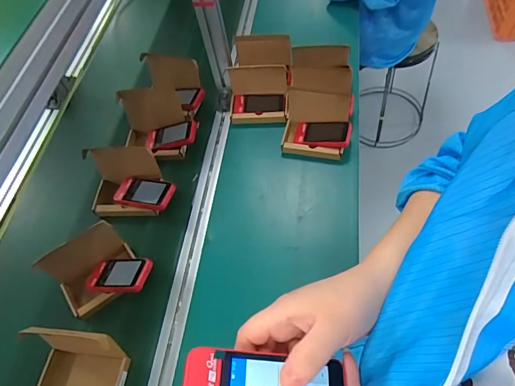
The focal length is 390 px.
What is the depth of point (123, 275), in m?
0.73
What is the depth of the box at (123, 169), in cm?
86.8
